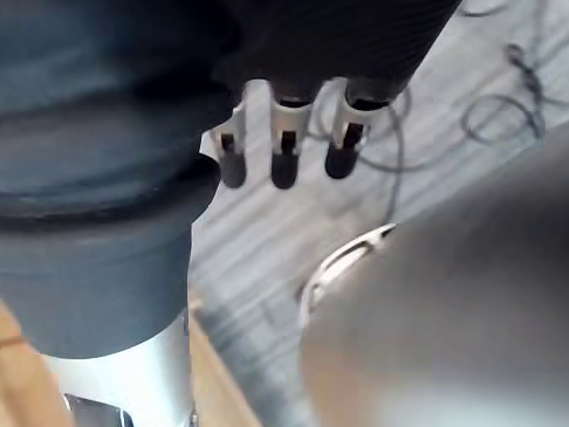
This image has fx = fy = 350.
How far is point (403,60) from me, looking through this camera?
I'd estimate 8.2 cm.

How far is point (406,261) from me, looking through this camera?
I'd estimate 14.5 cm.

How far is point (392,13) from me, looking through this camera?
I'd estimate 6.7 cm.

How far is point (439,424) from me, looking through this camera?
I'd estimate 10.2 cm.

